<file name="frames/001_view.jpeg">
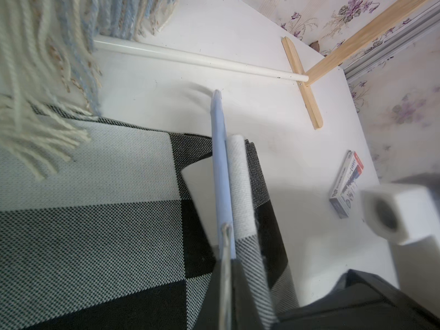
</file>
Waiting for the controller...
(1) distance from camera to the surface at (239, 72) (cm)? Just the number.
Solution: 32.6
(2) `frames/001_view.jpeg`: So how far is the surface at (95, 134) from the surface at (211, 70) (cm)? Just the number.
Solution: 18.9
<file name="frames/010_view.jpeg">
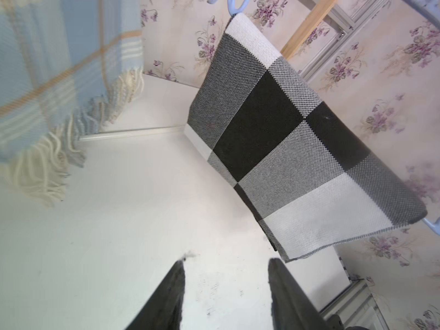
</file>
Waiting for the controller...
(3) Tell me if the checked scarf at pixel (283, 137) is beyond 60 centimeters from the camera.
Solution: no
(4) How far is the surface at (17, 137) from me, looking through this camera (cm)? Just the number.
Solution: 20.8
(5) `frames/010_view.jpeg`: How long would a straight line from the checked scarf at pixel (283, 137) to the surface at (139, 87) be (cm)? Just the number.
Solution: 31.1
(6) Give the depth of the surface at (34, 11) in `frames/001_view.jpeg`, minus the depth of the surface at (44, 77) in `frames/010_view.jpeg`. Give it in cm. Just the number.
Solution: -10.1
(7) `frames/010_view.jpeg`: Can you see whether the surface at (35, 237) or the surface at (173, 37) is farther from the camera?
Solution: surface at (173, 37)
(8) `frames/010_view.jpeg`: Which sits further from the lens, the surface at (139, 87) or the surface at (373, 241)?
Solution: surface at (373, 241)
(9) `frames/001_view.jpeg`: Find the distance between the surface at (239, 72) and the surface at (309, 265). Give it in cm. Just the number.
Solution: 32.1
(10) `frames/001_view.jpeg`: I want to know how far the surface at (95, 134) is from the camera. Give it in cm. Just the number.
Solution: 18.0
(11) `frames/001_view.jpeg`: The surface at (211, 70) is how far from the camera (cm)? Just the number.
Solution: 29.1
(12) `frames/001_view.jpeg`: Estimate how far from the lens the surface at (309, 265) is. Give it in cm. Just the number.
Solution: 28.2
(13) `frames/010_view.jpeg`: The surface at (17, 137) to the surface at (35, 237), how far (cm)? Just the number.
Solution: 15.9
